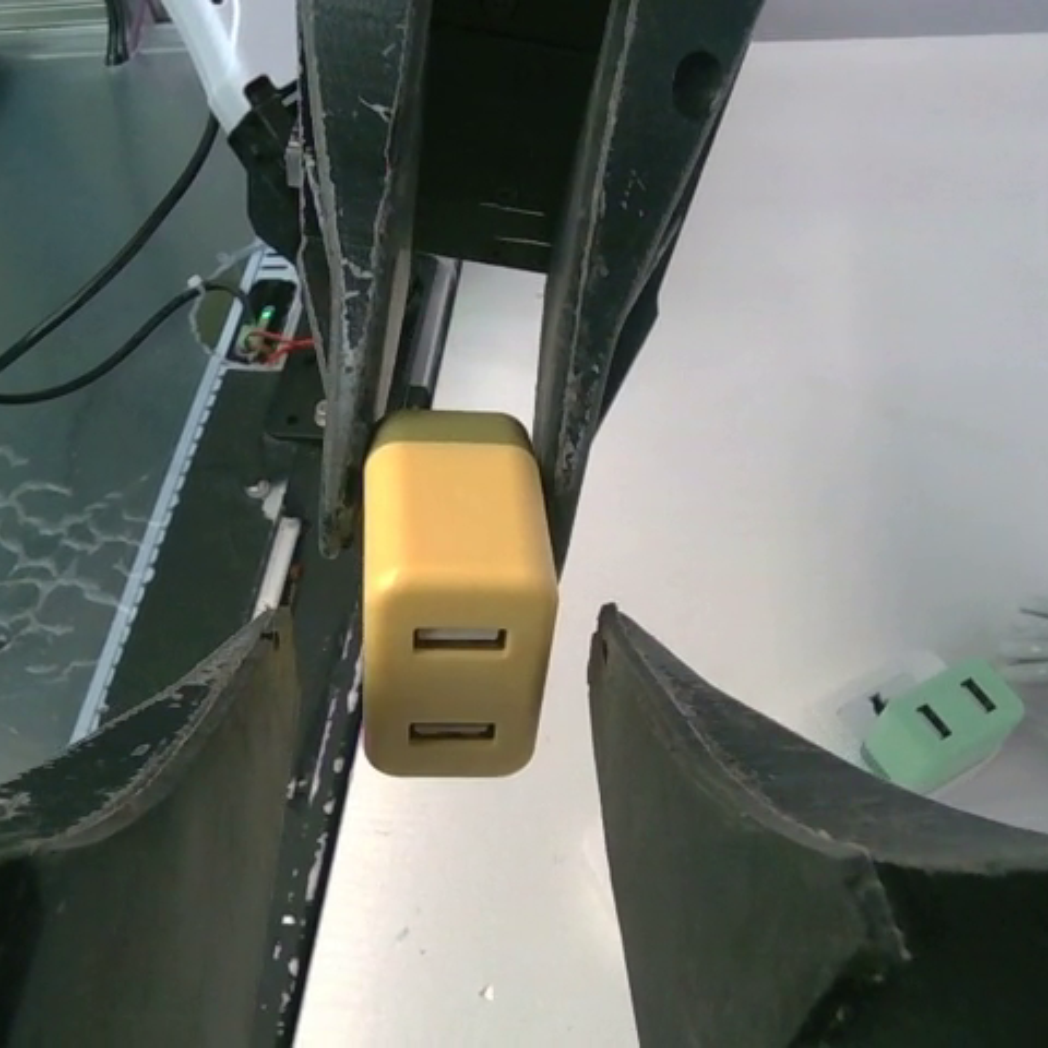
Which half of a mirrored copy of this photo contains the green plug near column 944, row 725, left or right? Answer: left
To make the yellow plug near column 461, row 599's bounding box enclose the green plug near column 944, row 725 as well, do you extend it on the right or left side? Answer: right
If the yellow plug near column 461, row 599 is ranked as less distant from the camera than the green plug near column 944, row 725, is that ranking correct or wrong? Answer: correct
